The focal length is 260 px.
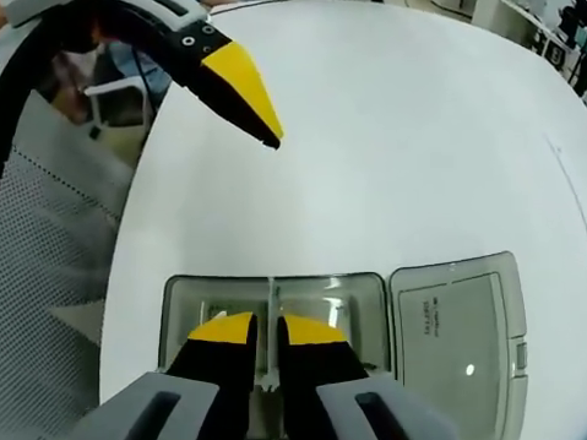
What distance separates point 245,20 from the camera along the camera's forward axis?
0.38 metres

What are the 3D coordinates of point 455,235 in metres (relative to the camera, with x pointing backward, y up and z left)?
(-0.183, -0.016, -0.133)

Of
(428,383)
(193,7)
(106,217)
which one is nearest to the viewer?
(193,7)

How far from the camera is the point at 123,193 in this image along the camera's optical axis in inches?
8.24

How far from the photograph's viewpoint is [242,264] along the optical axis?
0.18 meters

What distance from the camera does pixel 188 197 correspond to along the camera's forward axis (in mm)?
202

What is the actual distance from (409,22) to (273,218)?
52.9cm

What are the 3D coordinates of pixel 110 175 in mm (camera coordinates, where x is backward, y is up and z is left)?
(-197, 39, 171)

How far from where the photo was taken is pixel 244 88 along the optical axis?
0.09 meters

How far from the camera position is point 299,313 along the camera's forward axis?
6.27 inches

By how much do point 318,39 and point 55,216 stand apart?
0.41 m

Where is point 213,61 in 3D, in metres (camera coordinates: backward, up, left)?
(-0.088, 0.065, 0.032)

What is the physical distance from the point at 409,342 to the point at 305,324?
0.07 metres

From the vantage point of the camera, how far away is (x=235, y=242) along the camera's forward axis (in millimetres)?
184

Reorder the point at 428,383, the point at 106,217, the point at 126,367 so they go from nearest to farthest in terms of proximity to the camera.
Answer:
the point at 428,383 < the point at 126,367 < the point at 106,217

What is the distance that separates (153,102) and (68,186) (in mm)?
695

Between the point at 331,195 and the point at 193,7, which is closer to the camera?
the point at 193,7

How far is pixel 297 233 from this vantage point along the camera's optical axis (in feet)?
0.61

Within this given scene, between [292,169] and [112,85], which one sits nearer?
[292,169]

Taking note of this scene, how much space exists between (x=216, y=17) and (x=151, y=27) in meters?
0.47

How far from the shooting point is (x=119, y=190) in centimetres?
20.6

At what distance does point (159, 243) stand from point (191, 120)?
0.14 metres

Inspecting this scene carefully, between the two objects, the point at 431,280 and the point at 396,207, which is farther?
the point at 396,207
